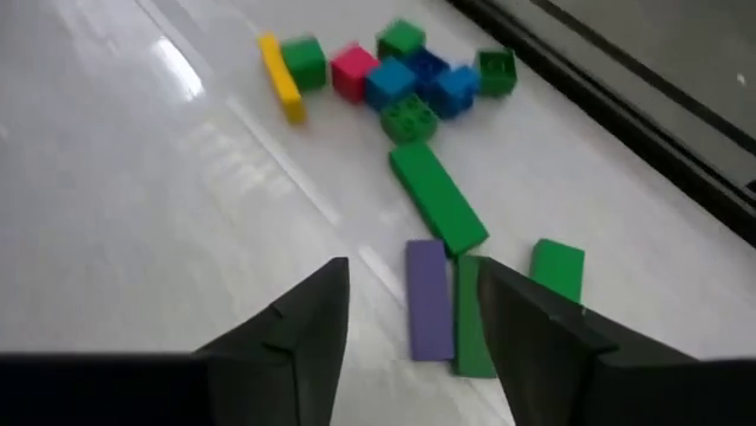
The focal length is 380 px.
shift to point the jaws at the long yellow block at column 281, row 81 ... left by 8.6 cm and up by 4.7 cm
jaw alignment to the green square brick at column 302, row 53 ... left by 7.2 cm and up by 6.7 cm
the long green block at column 450, row 218 L-R distance from jaws ... right by 3.9 cm
the red cube at column 352, row 64 in-plane fingertip correction ... left by 3.1 cm and up by 5.9 cm
fingertips → the small blue block at column 392, row 81 ... 22.1 cm
